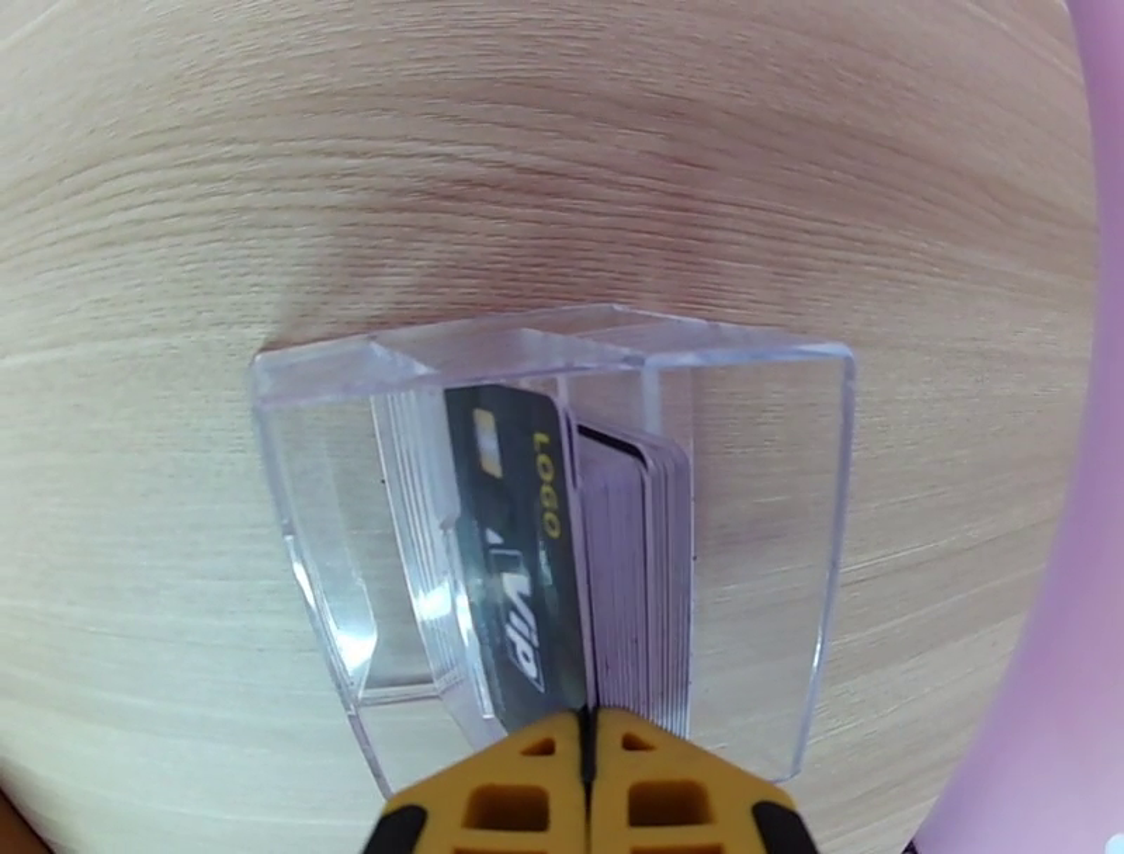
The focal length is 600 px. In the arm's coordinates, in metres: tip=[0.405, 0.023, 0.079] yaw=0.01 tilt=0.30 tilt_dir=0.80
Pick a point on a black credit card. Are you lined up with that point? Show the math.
Black credit card: at (509, 434)
Spot straight below the gripper: (539, 555)
Error right in the image ≈ -0.011 m
Error up in the image ≈ 0.045 m
Image right, in the arm's axes = (cos(yaw), sin(yaw)) = (cos(0.01), sin(0.01)) = (1.000, 0.010)
Image up, in the arm's axes = (-sin(yaw), cos(yaw)) = (-0.010, 1.000)
Move = error right · image right + error up · image up = -0.011 · (1.000, 0.010) + 0.045 · (-0.010, 1.000) = (-0.011, 0.045) m
Goal = tip + move = (0.405, 0.023) + (-0.011, 0.045) = (0.394, 0.068) m
Length of the move = √((-0.011)² + 0.045²) = 0.046 m
Lined up (within 0.02 m)? 0.046 ≥ 0.02, so no
